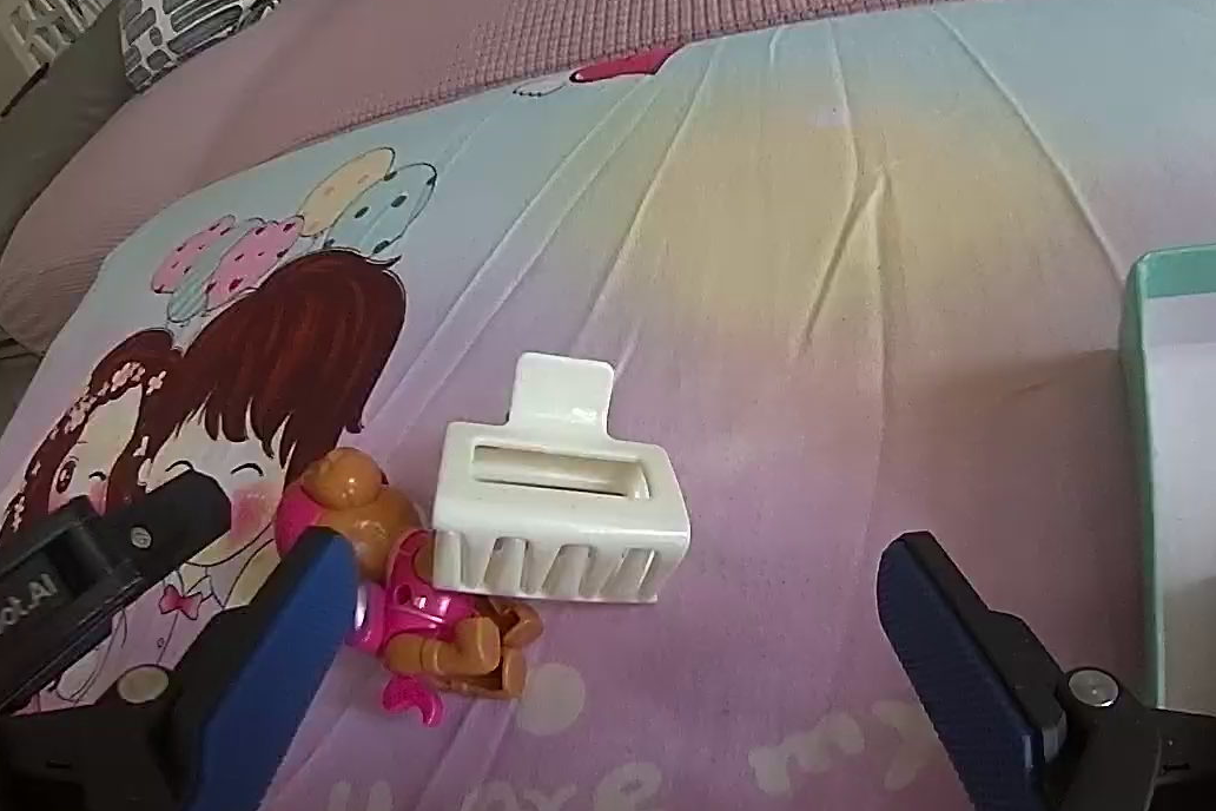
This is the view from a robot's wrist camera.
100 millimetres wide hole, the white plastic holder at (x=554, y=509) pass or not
yes
